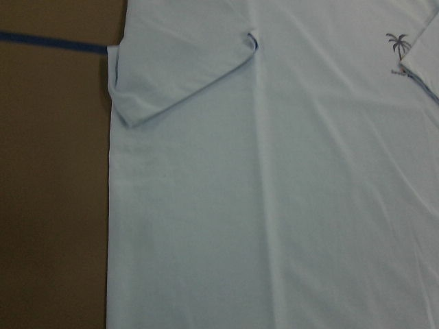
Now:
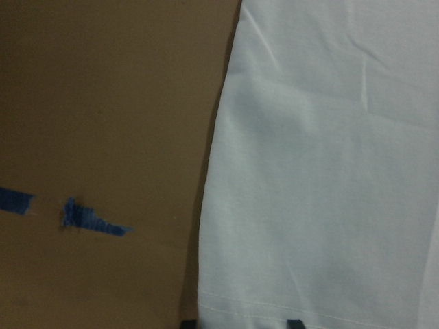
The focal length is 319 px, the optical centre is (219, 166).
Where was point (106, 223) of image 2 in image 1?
out of view
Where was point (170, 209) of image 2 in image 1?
out of view
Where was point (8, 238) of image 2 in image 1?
out of view
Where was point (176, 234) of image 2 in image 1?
out of view
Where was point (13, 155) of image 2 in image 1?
out of view
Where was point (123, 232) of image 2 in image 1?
out of view
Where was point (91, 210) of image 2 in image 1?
out of view
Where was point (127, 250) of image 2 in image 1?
out of view
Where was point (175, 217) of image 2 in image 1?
out of view
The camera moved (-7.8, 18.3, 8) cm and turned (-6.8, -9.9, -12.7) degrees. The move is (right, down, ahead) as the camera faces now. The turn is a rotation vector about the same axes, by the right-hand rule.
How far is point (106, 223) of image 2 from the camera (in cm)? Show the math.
Same point in image 1: out of view, so can't triangulate
Depth ≈ 15.9 cm
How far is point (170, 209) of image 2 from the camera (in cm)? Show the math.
Same point in image 1: out of view, so can't triangulate
Depth ≈ 16.5 cm
